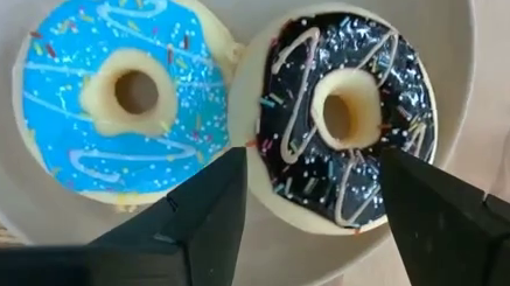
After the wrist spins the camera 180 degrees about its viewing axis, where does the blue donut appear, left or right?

Right

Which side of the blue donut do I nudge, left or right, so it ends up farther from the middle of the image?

Right

